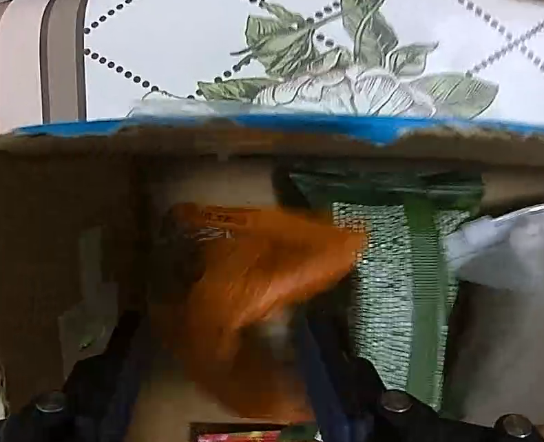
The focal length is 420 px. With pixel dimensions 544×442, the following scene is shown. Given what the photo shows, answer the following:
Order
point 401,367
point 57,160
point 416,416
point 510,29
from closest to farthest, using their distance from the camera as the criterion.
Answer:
point 416,416 < point 57,160 < point 401,367 < point 510,29

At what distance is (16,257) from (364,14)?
166 millimetres

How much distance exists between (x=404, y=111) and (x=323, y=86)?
0.123 feet

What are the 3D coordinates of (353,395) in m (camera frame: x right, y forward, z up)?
(0.017, 0.080, -0.035)

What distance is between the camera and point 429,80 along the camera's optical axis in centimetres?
17.3

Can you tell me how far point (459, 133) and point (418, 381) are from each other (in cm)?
10.2

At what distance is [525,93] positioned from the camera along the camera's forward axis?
0.173 m

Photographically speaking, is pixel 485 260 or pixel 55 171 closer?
pixel 55 171

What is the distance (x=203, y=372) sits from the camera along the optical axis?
141 millimetres

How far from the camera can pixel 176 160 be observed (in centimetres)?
17.5

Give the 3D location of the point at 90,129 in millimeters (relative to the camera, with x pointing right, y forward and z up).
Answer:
(-31, 67, 16)

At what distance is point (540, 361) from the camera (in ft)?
0.442

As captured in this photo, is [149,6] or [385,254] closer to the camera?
[385,254]

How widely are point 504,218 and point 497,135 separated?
9.2 centimetres

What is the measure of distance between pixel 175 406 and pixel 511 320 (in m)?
0.164

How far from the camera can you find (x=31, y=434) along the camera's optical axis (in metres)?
0.060

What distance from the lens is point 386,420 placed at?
7.3 cm

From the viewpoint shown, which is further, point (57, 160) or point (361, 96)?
point (361, 96)

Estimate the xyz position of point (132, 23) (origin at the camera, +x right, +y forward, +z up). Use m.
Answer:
(-0.063, 0.173, 0.092)

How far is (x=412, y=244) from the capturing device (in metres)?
0.143

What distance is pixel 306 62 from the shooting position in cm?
17.5

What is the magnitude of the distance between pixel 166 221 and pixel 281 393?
85mm

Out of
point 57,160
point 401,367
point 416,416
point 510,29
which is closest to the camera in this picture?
point 416,416
